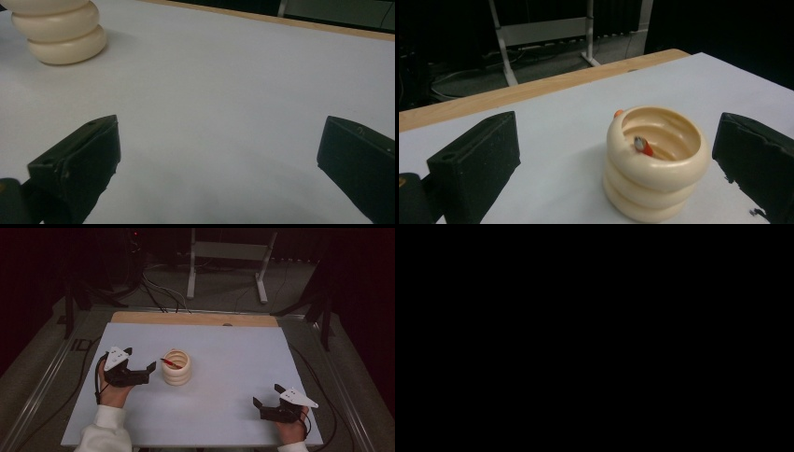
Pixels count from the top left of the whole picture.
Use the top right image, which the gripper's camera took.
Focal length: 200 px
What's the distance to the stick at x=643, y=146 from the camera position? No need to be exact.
18 cm.
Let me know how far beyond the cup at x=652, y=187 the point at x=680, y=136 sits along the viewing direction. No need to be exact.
6 cm.
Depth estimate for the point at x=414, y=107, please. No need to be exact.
125 cm.
